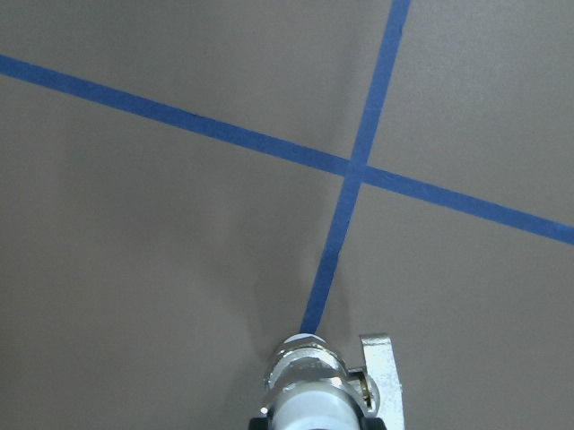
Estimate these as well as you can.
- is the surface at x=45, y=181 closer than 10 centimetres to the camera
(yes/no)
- no
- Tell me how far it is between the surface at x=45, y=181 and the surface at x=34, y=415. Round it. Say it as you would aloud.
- thirteen centimetres
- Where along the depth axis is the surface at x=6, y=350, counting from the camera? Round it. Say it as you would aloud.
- twenty-three centimetres
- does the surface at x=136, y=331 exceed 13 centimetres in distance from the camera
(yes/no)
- yes
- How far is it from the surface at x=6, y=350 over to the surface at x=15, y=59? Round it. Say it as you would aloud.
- sixteen centimetres
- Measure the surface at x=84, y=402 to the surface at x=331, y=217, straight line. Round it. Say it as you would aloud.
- eighteen centimetres
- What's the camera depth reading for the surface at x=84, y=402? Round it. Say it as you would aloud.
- twenty-four centimetres
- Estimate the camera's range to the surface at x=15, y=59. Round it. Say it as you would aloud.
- twenty-three centimetres
